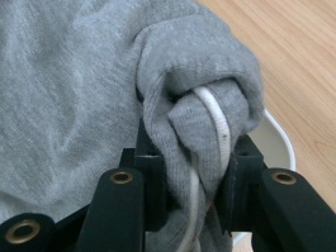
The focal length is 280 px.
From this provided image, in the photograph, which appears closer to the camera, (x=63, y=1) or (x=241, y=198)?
(x=241, y=198)

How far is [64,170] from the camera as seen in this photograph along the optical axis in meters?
0.114

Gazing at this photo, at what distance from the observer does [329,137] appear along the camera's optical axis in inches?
10.85

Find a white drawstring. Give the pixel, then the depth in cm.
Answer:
(213,116), 7.8 cm

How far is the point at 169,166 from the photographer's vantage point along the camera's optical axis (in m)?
0.082

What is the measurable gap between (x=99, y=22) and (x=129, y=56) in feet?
0.076

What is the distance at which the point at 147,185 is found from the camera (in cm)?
7.7

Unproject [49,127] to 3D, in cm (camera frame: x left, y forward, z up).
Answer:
(5.1, 11.5, -0.1)

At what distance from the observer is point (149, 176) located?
0.255 feet

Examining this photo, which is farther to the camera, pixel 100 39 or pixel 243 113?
pixel 100 39

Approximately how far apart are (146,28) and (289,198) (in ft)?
0.253

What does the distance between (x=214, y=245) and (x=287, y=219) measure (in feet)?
0.130

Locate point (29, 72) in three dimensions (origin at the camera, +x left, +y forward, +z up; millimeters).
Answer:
(59, 114, 23)

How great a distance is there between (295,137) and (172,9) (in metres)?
0.218

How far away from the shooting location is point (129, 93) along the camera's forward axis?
106 millimetres

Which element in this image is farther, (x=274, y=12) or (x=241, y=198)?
(x=274, y=12)

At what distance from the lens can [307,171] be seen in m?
0.265

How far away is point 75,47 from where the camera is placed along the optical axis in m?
0.116
